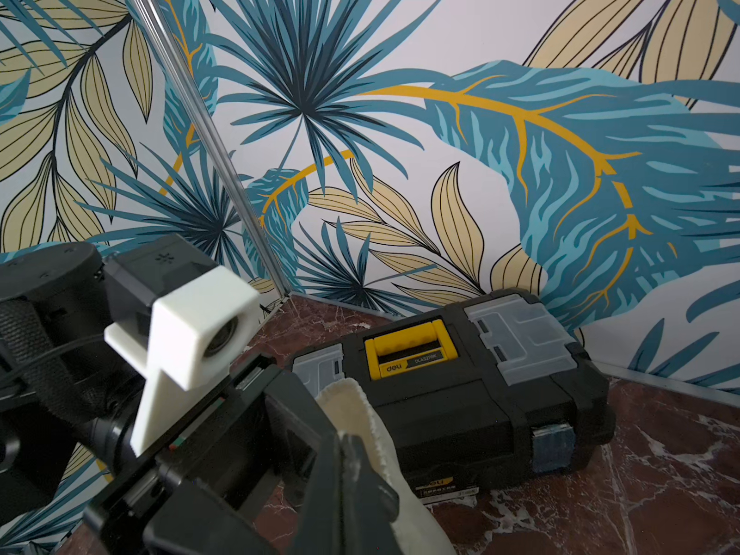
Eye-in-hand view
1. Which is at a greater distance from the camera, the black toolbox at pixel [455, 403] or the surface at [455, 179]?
the surface at [455, 179]
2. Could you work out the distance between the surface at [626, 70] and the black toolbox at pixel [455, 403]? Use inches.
about 15.6 inches
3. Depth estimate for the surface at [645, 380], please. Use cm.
about 54.8 centimetres
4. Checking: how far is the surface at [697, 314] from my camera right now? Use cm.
about 48.3 centimetres
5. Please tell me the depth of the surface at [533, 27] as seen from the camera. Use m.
about 0.380 metres
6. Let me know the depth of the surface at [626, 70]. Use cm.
about 36.9 centimetres
